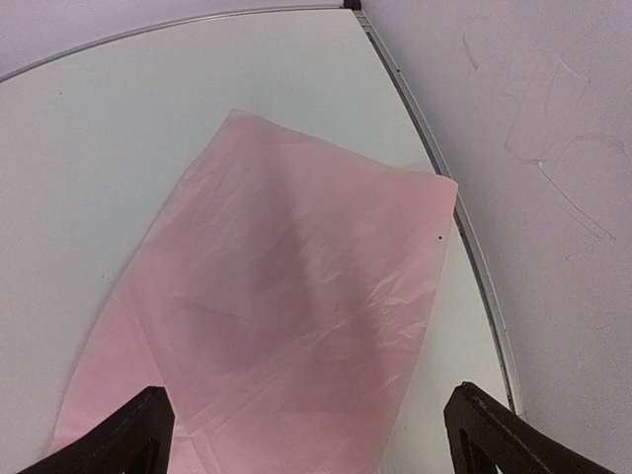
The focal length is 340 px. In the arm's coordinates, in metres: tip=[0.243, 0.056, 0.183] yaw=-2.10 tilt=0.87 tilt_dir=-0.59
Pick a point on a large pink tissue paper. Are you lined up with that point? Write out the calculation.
Large pink tissue paper: at (287, 307)
Where the gripper would land if lowered straight down: (296, 386)
Error right in the picture ≈ -0.007 m
Error up in the picture ≈ 0.070 m
Picture right, in the arm's axes = (cos(yaw), sin(yaw)) = (cos(-2.10), sin(-2.10)) = (-0.505, -0.863)
Picture up, in the arm's axes = (-sin(yaw), cos(yaw)) = (0.863, -0.505)
Move = error right × picture right + error up × picture up = -0.007 × (-0.505, -0.863) + 0.070 × (0.863, -0.505) = (0.064, -0.029) m
New position = tip + move = (0.243, 0.056) + (0.064, -0.029) = (0.307, 0.027) m
Distance to move = √(0.064² + (-0.029)²) = 0.070 m
Lined up (within 0.02 m)? 0.070 ≥ 0.02, so no
